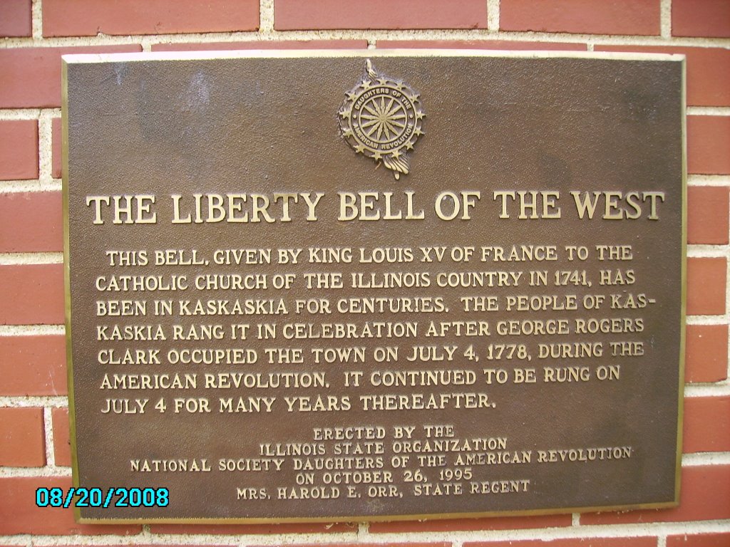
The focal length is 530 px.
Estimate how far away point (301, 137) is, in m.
0.48
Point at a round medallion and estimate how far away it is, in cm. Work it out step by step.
Pixel: (383, 120)
Endpoints: (368, 59), (400, 174)
Apparent size = sqrt((400 - 368)^2 + (174 - 59)^2) = 119 px
Physical size ≈ 10.8 cm
Depth = focal length * physical size / apparent size = 530 * 10.8 / 119 = 48.1 cm
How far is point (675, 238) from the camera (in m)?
0.49
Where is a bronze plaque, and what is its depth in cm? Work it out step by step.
Pixel: (374, 282)
Endpoints: (68, 291), (681, 278)
Apparent size = sqrt((681 - 68)^2 + (291 - 278)^2) = 613 px
Physical size ≈ 56.4 cm
Depth = focal length * physical size / apparent size = 530 * 56.4 / 613 = 48.8 cm
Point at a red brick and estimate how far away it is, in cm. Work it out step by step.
Pixel: (266, 44)
Endpoints: (152, 48), (366, 43)
Apparent size = sqrt((366 - 152)^2 + (48 - 43)^2) = 214 px
Physical size ≈ 20.0 cm
Depth = focal length * physical size / apparent size = 530 * 20.0 / 214 = 49.5 cm
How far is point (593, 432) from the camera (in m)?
0.50
